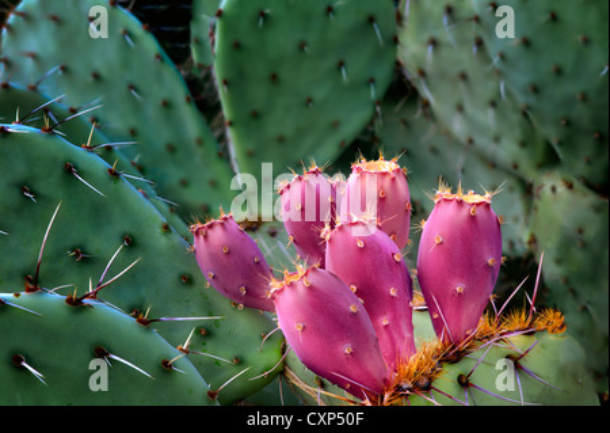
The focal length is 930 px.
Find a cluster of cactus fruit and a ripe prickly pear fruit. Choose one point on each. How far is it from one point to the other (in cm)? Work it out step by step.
Cluster of cactus fruit: pixel (376, 281), depth ~ 42.2 cm
Ripe prickly pear fruit: pixel (458, 261), depth ~ 42.5 cm
Gap across the image ~ 3.9 cm
Depth gap = 42.5 - 42.2 = 0.3 cm
Total distance = sqrt(gap across the image**2 + depth gap**2) = sqrt(3.9**2 + 0.3**2) = 3.9 cm
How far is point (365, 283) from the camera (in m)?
0.421
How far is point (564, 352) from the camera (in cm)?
44.5
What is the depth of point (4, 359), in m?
0.380
